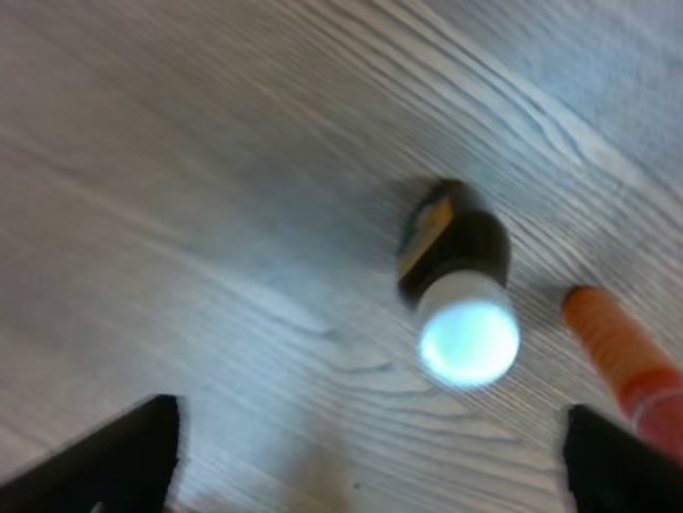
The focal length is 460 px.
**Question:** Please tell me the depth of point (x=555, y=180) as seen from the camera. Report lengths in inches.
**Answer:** 8.6 in

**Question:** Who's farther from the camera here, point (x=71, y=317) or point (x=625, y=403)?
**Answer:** Point (x=71, y=317)

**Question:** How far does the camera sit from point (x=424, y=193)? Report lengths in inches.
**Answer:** 9.0 in

